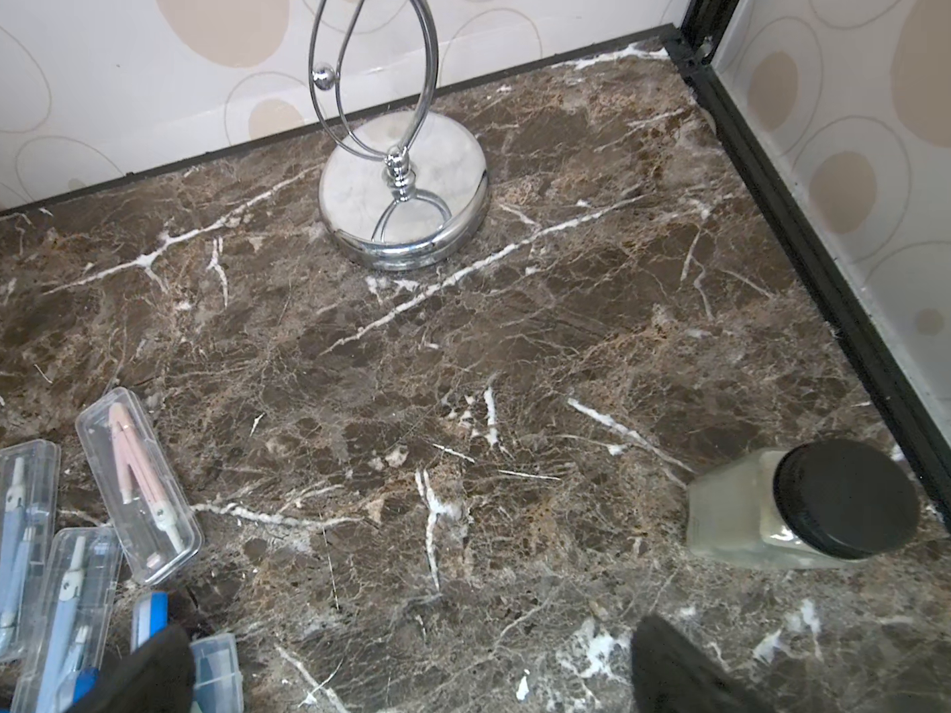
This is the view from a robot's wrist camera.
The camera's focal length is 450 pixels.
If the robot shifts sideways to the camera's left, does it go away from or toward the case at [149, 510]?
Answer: toward
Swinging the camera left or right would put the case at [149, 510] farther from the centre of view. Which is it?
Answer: right
